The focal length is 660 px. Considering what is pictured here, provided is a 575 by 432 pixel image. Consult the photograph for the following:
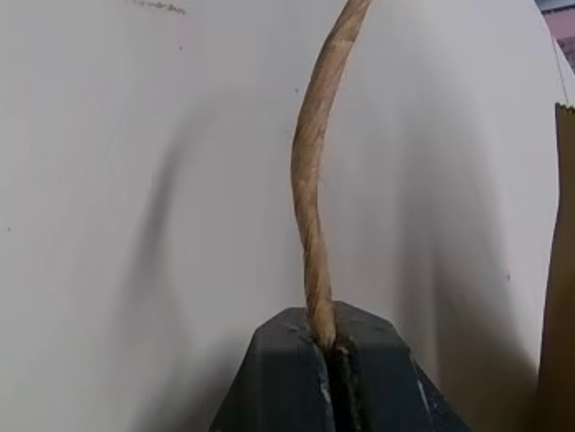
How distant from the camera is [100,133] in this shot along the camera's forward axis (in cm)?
10.3

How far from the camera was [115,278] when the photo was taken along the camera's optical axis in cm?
9.3

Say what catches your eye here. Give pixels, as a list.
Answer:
- twisted paper loop handle (309, 183)

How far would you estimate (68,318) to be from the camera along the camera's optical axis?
0.085m

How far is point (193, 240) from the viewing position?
109 mm

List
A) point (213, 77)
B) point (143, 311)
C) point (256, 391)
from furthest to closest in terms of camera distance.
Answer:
point (213, 77), point (143, 311), point (256, 391)

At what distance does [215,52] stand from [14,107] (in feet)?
0.179

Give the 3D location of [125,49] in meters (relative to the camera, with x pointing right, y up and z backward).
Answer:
(-0.028, 0.029, -0.116)

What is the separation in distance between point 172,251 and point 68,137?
24 millimetres

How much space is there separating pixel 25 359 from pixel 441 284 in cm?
13.2

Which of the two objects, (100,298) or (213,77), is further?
(213,77)

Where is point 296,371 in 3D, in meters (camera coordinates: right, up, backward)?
(0.001, -0.017, -0.072)

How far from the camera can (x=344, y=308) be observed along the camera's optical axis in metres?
0.087

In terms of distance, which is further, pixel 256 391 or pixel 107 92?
pixel 107 92

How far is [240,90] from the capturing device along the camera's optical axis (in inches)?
5.48

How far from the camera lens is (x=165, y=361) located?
0.311ft

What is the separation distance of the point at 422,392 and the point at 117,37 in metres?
0.081

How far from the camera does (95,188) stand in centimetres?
9.7
